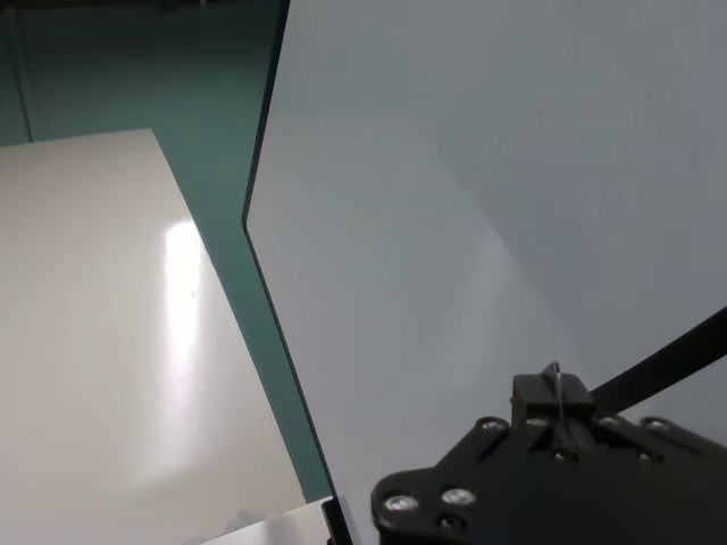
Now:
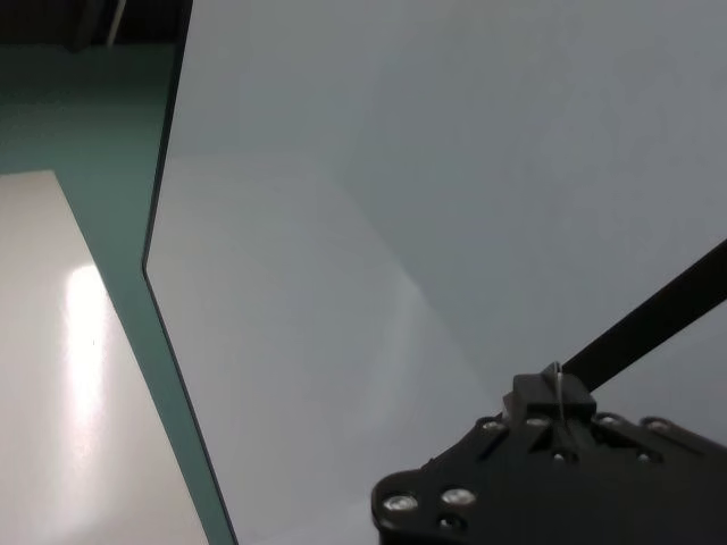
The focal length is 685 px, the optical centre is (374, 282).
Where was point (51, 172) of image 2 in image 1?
[149, 130]
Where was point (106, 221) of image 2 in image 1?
[200, 179]
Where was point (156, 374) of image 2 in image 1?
[248, 326]
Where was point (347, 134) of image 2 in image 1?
[462, 85]
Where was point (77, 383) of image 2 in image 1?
[178, 333]
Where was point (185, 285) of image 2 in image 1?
[285, 240]
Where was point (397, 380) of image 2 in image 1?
[508, 337]
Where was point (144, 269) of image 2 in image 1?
[245, 224]
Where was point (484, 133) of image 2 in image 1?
[620, 79]
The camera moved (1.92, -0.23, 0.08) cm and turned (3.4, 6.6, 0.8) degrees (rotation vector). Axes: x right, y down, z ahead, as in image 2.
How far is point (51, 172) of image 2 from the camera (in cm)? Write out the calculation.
Same point in image 1: (149, 130)
Lens distortion: small
Corrected for the turn = (149, 130) rotated by (-3.4, -6.6, -0.8) degrees = (59, 170)
Disparity in x = 59 - 51 = 8 px, too small to triangulate
Estimated depth ~ 197.3 cm
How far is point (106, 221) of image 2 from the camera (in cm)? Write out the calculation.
Same point in image 1: (200, 179)
Lens distortion: small
Corrected for the turn = (200, 179) rotated by (-3.4, -6.6, -0.8) degrees = (113, 220)
Disparity in x = 113 - 106 = 7 px, too small to triangulate
Estimated depth ~ 211.8 cm
